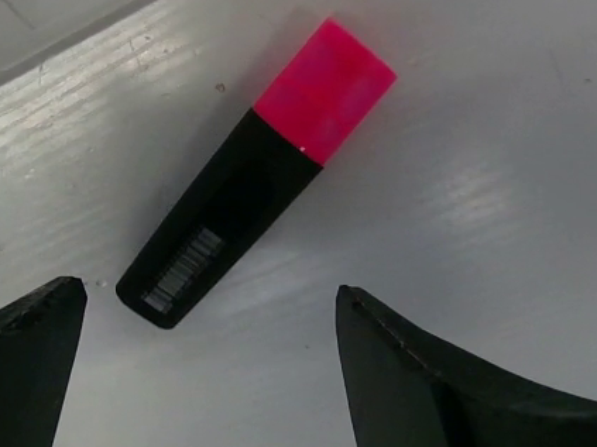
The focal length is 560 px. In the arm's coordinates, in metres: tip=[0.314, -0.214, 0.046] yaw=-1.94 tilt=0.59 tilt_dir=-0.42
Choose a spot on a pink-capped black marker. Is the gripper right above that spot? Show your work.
Pink-capped black marker: pixel (282, 143)
Where the gripper would land: (207, 268)
Error right in the image: about 0.022 m
Error up in the image: about 0.038 m
Image right, in the arm's axes = (cos(yaw), sin(yaw)) = (cos(-1.94), sin(-1.94)) = (-0.361, -0.933)
Image up, in the arm's axes = (-sin(yaw), cos(yaw)) = (0.933, -0.361)
Move = error right * image right + error up * image up = 0.022 * (-0.361, -0.933) + 0.038 * (0.933, -0.361) = (0.028, -0.034) m
New position = tip + move = (0.314, -0.214) + (0.028, -0.034) = (0.342, -0.248) m
Length of the move = sqrt(0.028^2 + (-0.034)^2) = 0.044 m
Lined up (within 0.02 m)? 0.044 >= 0.02, so no
